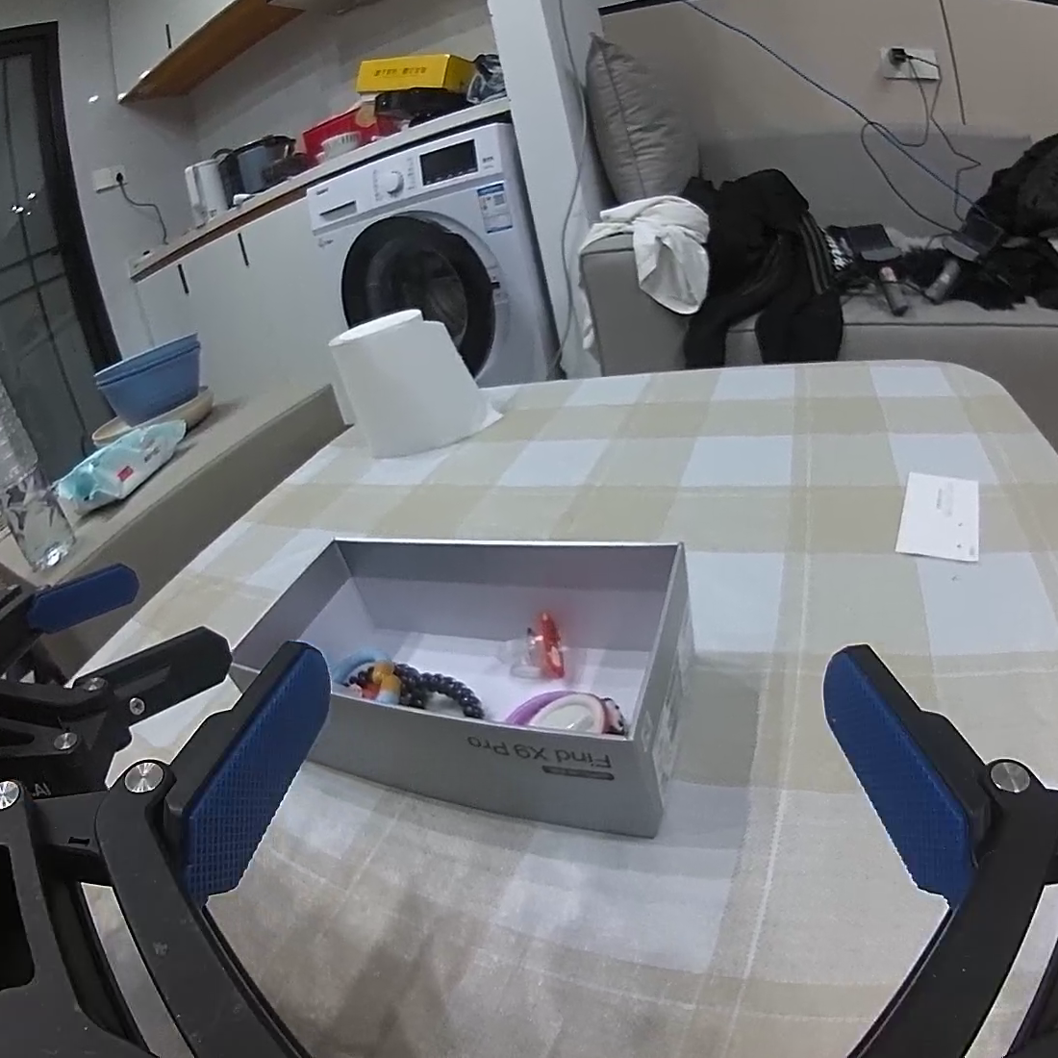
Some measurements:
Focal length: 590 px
Moving the white paper card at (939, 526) toward the toilet paper roll: is that a move to the left or to the right in this view? left
Going by the photo, to move the white paper card to where the grey box at (431, 604) is, would you go right or left? left
Is the toilet paper roll less wide than 20 cm? Write 1 for yes and 0 for no. 1
The white paper card is where the toilet paper roll needs to go. Does it have to move closer to the camera or farther from the camera? closer
Seen from the camera, does the toilet paper roll have to move closer or farther to get over to the grey box at (431, 604)? closer
